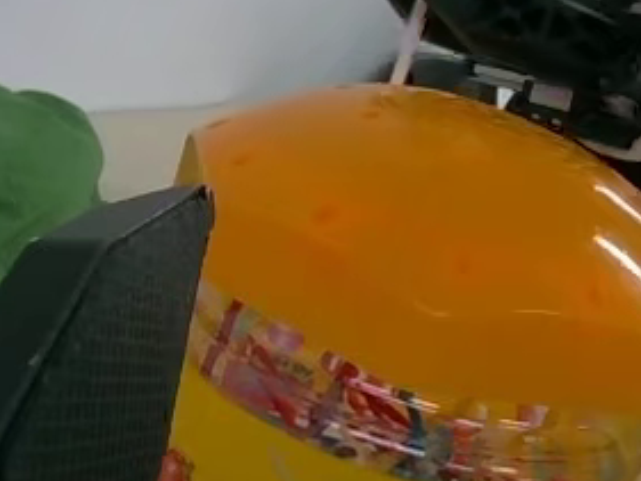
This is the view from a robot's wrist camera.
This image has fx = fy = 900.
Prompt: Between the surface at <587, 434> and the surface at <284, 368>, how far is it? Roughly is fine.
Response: 6 centimeters

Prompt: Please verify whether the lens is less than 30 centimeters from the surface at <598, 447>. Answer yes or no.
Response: yes

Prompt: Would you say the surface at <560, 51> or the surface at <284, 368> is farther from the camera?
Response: the surface at <560, 51>

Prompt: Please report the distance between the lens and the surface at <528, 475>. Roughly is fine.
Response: 16 centimeters

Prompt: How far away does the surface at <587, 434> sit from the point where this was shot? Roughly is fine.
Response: 16 centimeters

